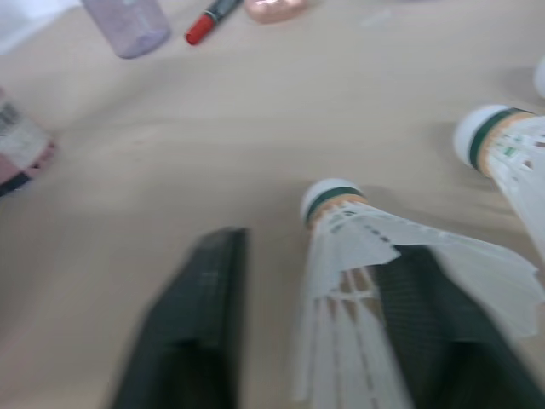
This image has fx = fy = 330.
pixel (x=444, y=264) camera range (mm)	73
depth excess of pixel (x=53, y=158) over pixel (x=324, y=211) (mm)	143
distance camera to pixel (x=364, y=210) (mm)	111
